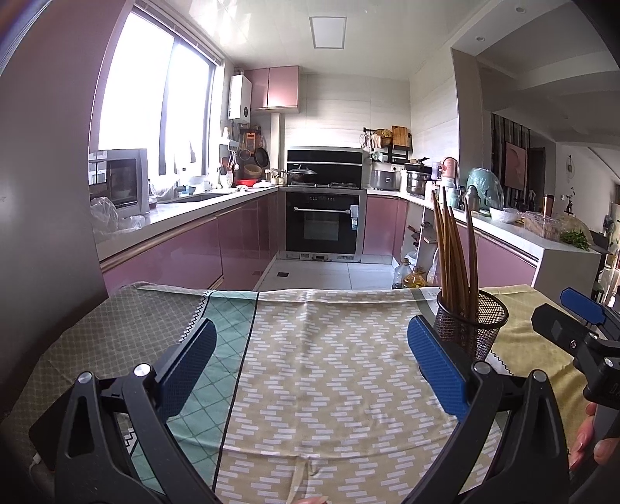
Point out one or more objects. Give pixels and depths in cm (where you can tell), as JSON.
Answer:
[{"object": "chopsticks", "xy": [453, 248], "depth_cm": 25.8}, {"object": "patterned cloth", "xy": [329, 368], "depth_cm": 25.8}, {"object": "mesh holder", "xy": [471, 323]}]

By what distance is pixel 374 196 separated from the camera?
2343mm

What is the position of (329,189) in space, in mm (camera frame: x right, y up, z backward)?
(180, 625, -2359)

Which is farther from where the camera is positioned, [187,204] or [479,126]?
[479,126]

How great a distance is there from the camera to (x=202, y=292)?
0.39 m

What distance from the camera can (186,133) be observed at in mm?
1734

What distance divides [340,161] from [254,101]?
127.6cm

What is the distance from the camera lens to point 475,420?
0.128ft

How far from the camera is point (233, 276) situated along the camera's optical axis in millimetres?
1350

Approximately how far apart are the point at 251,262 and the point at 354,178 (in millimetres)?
1646

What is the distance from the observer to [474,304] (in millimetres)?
229

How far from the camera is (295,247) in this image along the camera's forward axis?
2601mm

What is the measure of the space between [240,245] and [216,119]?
1504 mm

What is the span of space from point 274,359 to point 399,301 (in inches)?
9.27

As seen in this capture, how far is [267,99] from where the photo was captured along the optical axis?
235.1 centimetres

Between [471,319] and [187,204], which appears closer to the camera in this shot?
[471,319]

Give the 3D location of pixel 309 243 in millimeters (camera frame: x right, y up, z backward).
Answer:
(-30, 85, -2578)
